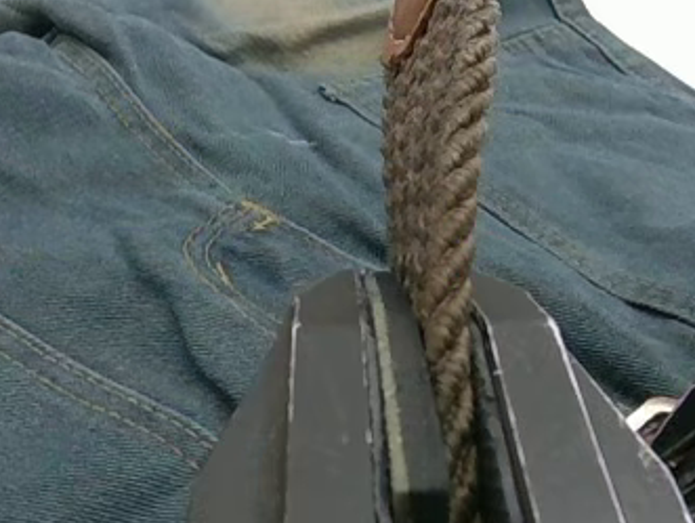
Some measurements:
(1) The braided belt at (439,112) vs the point at (284,114), which is nearer the lens?
A: the point at (284,114)
B: the braided belt at (439,112)
Solution: B: the braided belt at (439,112)
(2) What is the distance between the camera and the point at (588,143)?
A: 107mm
B: 351mm
C: 193mm
D: 638mm
Solution: B: 351mm
(3) What's nearer the camera in this picture, the point at (425,521) or the point at (622,59)?
A: the point at (425,521)
B: the point at (622,59)
Solution: A: the point at (425,521)
(4) nearer the camera? the point at (624,80) or the point at (313,248)
A: the point at (624,80)
B: the point at (313,248)
Solution: B: the point at (313,248)
(5) The point at (351,351) is how far from the camera?
A: 44mm
B: 70mm
Solution: B: 70mm
(6) How far is it from the point at (351,351) over to the braided belt at (439,112)?
A: 156mm
B: 26mm
C: 47mm
D: 86mm
Solution: B: 26mm
(7) What is the true 3D distance from the point at (284,114) to the point at (588,143)?
A: 130mm
B: 77mm
Solution: A: 130mm
